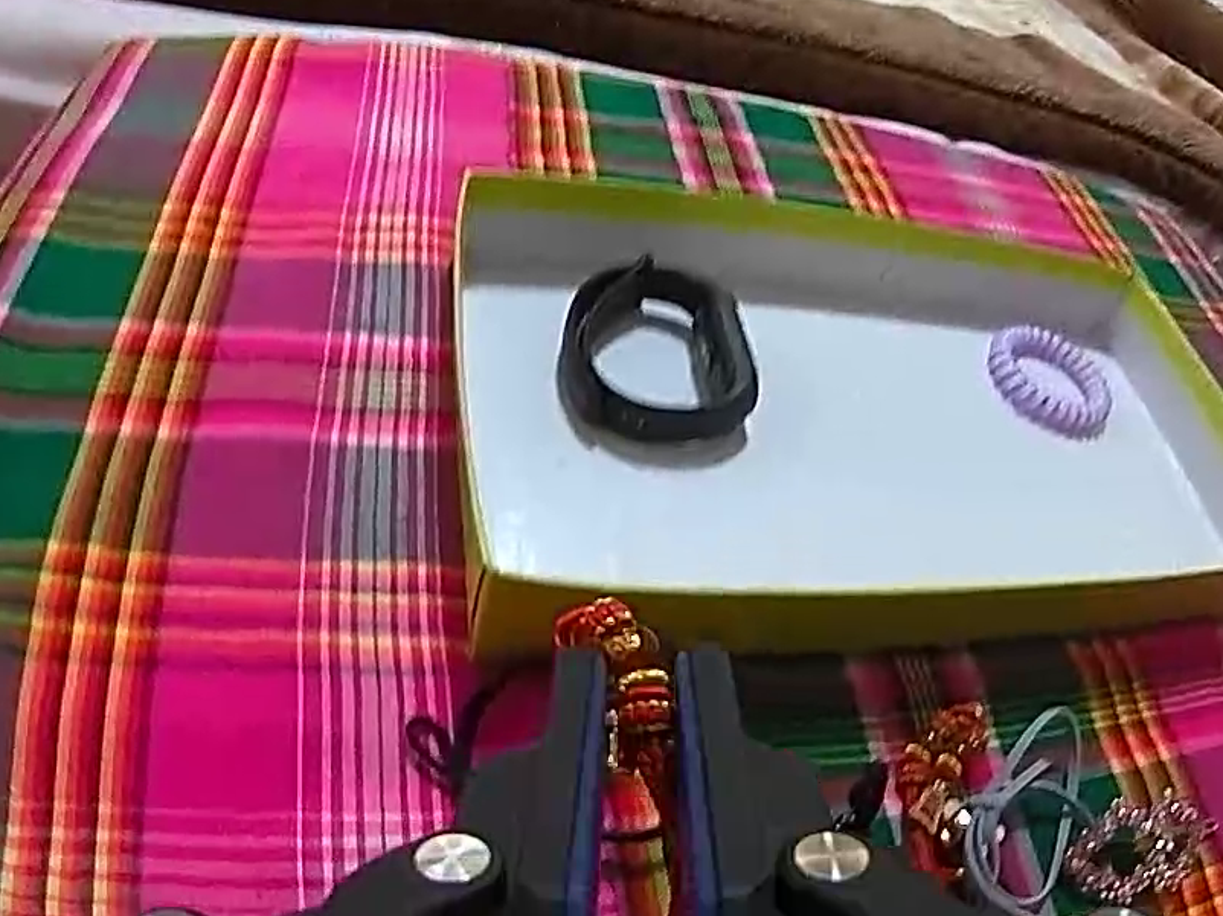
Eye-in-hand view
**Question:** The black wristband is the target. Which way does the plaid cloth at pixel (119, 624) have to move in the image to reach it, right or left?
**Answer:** right

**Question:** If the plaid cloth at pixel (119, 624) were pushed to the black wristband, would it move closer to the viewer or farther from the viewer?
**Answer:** farther

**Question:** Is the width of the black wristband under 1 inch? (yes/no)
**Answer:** no

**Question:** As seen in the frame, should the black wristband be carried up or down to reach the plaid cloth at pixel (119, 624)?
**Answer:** down

